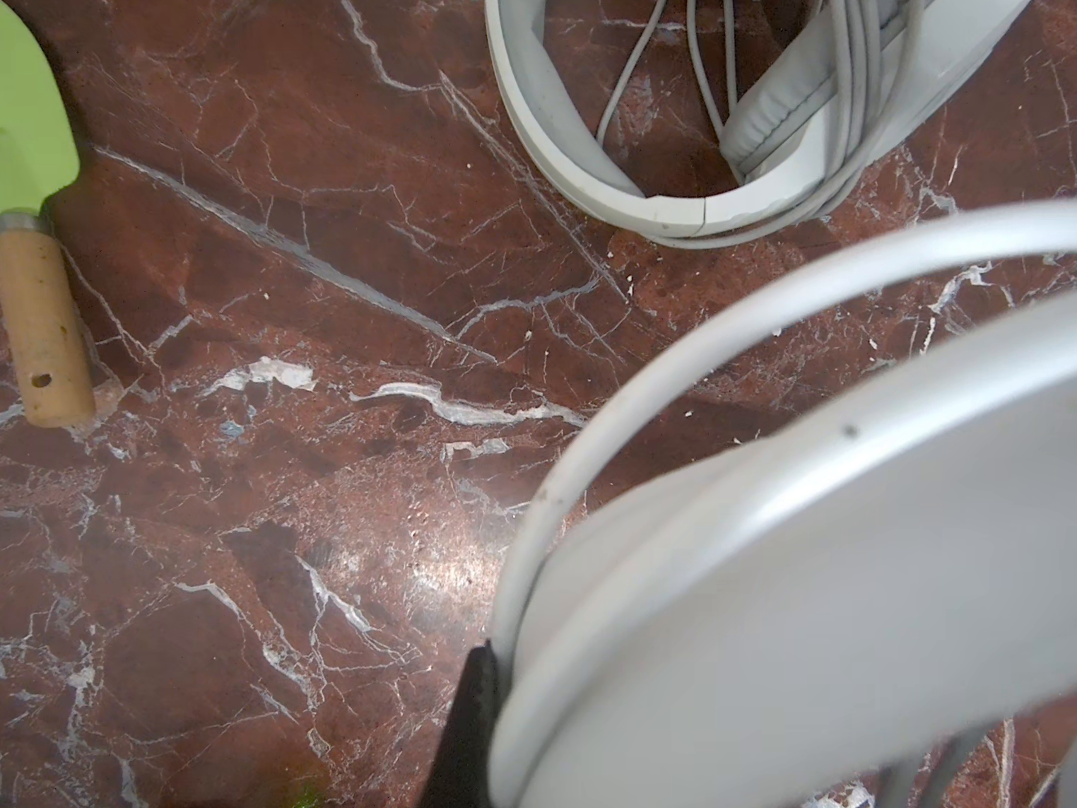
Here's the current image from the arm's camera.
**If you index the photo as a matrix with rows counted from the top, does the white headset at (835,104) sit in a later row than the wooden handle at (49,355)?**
no

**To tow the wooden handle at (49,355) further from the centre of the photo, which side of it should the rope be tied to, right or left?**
left

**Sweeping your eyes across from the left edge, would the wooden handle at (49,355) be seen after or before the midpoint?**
before

